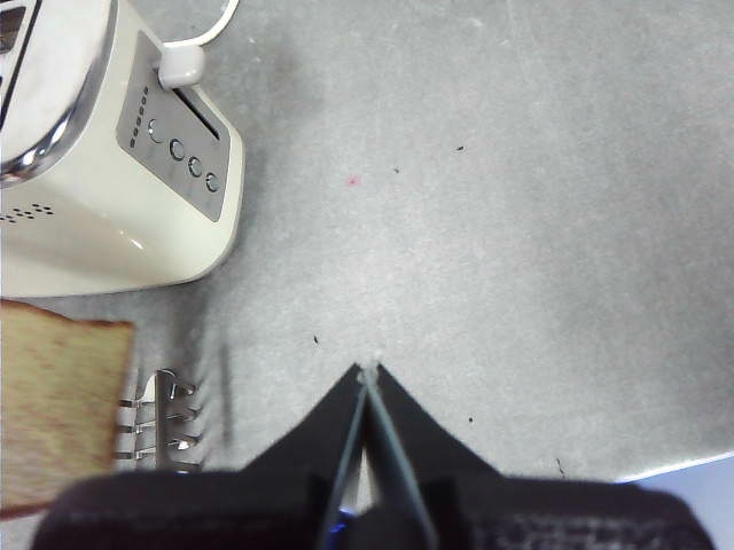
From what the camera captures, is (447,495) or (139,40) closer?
(447,495)

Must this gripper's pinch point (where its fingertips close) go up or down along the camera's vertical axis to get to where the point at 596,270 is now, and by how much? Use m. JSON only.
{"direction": "up", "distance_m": 0.027}

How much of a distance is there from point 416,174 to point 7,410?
294 millimetres

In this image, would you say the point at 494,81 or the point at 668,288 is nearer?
the point at 668,288

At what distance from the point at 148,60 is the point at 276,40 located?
20.6 cm

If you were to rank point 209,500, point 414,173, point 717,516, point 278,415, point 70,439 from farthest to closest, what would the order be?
point 414,173, point 278,415, point 717,516, point 70,439, point 209,500

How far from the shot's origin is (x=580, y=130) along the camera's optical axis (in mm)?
378

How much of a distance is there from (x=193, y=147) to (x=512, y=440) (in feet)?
0.925

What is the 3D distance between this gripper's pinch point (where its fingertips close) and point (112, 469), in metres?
0.195

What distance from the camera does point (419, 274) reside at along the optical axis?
14.64 inches

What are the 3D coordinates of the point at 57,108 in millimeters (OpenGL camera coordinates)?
(-163, 85, -266)

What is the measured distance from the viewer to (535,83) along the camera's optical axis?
1.319 ft

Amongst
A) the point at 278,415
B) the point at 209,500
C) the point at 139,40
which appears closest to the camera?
the point at 209,500

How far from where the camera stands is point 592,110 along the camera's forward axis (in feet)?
1.251

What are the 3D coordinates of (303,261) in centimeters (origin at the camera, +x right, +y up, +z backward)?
(-5.6, 0.9, -40.1)

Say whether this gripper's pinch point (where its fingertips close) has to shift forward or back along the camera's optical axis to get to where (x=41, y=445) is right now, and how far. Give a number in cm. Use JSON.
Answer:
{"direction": "forward", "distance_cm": 10.1}

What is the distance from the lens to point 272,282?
401 millimetres

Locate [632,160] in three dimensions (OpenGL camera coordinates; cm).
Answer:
(17.7, 7.8, -36.0)

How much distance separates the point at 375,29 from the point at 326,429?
447mm

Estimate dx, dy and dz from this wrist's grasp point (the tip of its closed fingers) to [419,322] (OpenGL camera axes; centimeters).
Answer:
(3.0, -0.9, -22.6)

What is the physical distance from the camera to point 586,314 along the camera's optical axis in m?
0.332

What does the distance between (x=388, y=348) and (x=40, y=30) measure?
28.2cm

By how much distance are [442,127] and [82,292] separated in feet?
1.030

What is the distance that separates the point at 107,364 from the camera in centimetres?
26.3

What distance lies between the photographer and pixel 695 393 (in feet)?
0.991

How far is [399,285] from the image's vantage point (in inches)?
14.69

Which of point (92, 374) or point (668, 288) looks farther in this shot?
point (668, 288)
